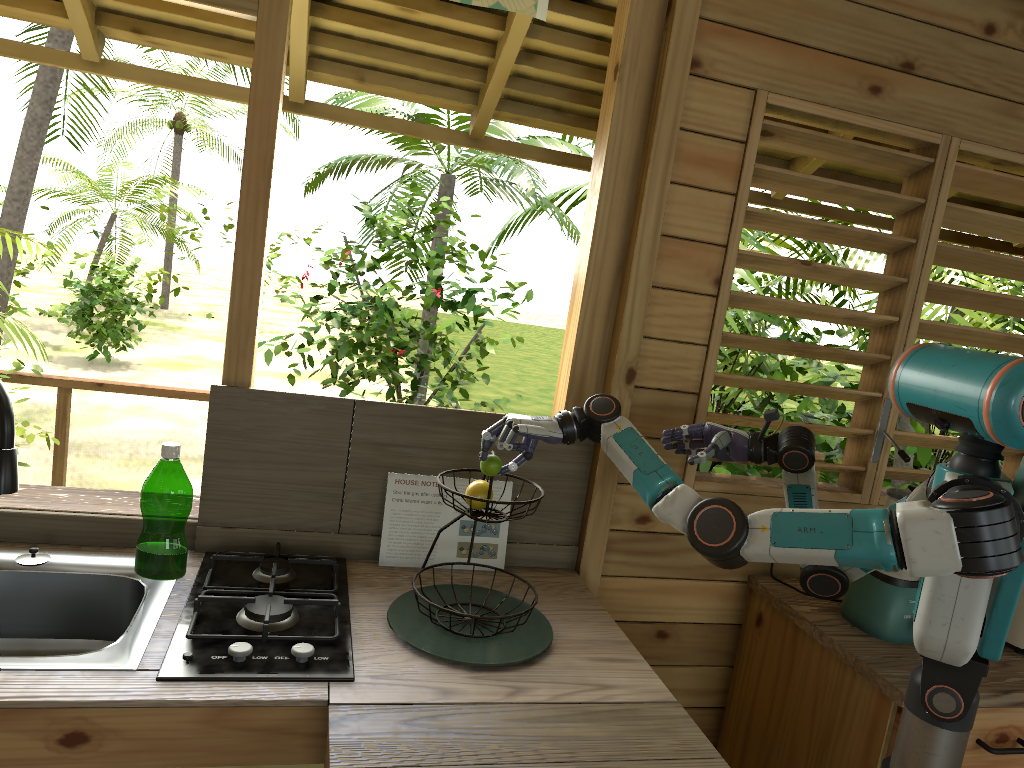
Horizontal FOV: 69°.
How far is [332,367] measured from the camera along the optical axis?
3835 millimetres

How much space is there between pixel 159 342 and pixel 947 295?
1229.5cm

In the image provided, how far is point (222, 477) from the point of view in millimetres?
1627

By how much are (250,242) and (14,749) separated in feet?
3.213

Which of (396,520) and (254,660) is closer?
(254,660)

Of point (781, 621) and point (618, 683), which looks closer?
point (618, 683)

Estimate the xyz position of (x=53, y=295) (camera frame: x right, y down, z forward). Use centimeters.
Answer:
(-1020.1, -196.9, 1650.2)

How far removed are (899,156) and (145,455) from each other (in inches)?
234.94

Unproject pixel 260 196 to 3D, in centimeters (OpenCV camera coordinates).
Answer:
(-52.8, -39.4, 155.8)

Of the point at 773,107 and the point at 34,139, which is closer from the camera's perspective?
the point at 773,107

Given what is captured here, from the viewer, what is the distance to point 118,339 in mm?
9496

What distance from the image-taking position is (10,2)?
194.6cm

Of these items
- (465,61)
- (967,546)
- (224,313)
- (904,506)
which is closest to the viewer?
(967,546)

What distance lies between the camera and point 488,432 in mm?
1364

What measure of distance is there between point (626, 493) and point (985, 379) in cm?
95.5

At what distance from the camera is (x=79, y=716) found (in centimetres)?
108.3

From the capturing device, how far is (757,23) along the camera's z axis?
175.7cm

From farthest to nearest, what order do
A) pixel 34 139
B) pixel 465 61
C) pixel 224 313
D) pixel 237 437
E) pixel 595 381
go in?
pixel 224 313 → pixel 34 139 → pixel 465 61 → pixel 595 381 → pixel 237 437

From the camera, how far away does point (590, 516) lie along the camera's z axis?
1.819 m

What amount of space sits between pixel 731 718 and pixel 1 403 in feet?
6.202

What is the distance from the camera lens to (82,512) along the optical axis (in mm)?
1583

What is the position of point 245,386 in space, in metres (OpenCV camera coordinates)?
(-0.581, 0.005, 1.617)

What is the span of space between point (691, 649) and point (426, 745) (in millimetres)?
1126
